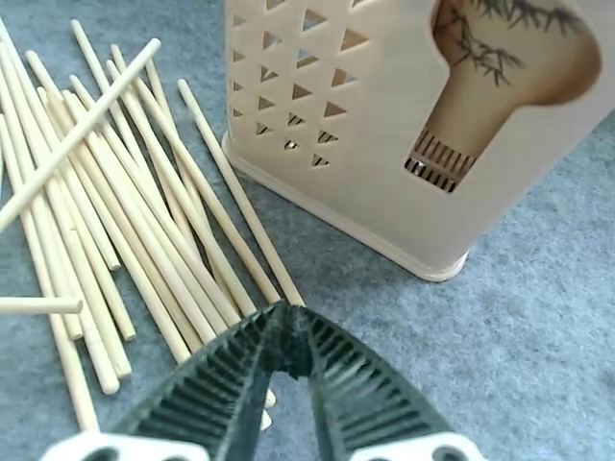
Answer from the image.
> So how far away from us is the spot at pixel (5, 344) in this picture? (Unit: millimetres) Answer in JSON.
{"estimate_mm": 163}
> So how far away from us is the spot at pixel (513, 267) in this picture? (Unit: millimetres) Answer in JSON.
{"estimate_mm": 232}
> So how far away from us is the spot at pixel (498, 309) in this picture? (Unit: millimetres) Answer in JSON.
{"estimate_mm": 216}
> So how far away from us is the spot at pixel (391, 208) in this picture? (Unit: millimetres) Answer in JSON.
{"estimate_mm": 197}
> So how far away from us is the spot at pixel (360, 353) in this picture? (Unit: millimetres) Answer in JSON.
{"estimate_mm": 104}
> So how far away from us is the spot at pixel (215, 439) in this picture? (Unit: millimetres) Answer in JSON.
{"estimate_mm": 77}
